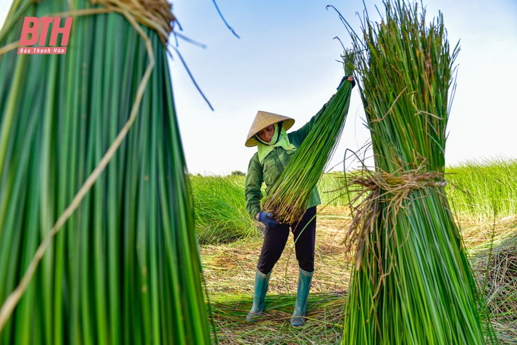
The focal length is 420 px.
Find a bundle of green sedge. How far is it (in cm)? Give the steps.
Position in the image: (310, 157)
Endpoints: (278, 219), (353, 53)
Apparent size = sqrt((353 - 278)^2 + (219 - 53)^2) = 182 px
True size: about 113.2 cm
Distance = focal length * true size / apparent size = 420 * 113.2 / 182 = 261.2 cm
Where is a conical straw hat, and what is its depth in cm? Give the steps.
Position in the image: (264, 123)
Endpoints: (246, 137), (290, 117)
Apparent size = sqrt((290 - 246)^2 + (137 - 117)^2) = 48 px
True size: about 35.3 cm
Distance = focal length * true size / apparent size = 420 * 35.3 / 48 = 308.9 cm
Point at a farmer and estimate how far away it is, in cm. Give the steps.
Position in the image: (277, 230)
Endpoints: (275, 114), (293, 325)
Apparent size = sqrt((293 - 275)^2 + (325 - 114)^2) = 212 px
True size: about 154.7 cm
Distance = focal length * true size / apparent size = 420 * 154.7 / 212 = 306.5 cm
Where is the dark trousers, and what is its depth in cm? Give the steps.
Position in the image: (280, 241)
Endpoints: (256, 265), (315, 226)
Apparent size = sqrt((315 - 256)^2 + (265 - 226)^2) = 71 px
True size: about 51.0 cm
Distance = focal length * true size / apparent size = 420 * 51.0 / 71 = 301.7 cm
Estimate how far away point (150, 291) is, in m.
1.10
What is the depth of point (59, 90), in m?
1.14
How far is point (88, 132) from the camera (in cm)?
114.0
